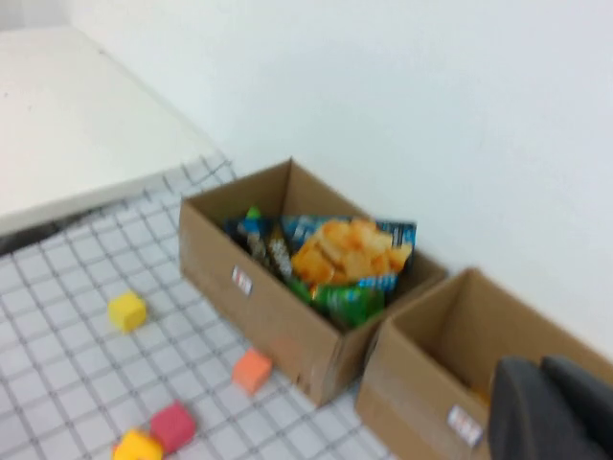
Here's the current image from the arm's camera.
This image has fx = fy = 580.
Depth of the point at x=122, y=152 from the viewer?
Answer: 103 cm.
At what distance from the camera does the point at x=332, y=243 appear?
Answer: 71 cm.
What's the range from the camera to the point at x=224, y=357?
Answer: 77 cm.
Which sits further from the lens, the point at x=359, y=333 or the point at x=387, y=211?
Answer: The point at x=387, y=211.
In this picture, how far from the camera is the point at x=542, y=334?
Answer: 67 cm.
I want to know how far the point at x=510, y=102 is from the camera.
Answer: 62 cm.
